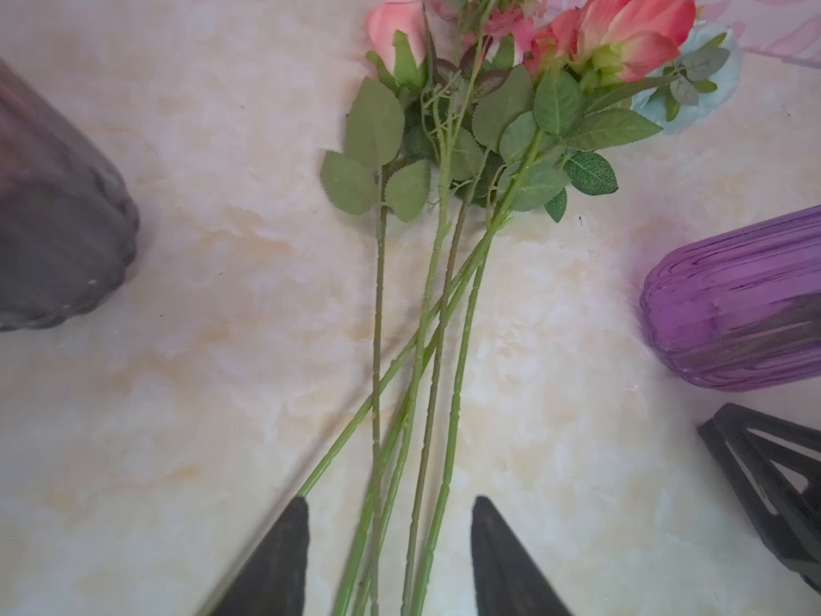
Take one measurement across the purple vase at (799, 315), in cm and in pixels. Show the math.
Real size ≈ 9.5 cm
Endpoints: (775, 218), (814, 376)
Size in pixels = √((814 − 775)² + (376 − 218)²) = 163 px
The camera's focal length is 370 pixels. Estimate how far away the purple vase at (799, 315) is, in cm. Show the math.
Depth = focal length × real size ÷ size in pixels = 370 × 9.5 ÷ 163 = 21.6 cm
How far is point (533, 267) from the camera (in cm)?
28.2
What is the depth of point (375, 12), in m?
0.256
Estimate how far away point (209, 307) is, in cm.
22.1
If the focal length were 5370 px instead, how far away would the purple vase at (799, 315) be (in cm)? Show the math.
Depth = focal length × real size ÷ size in pixels = 5370 × 9.5 ÷ 163 = 313.0 cm
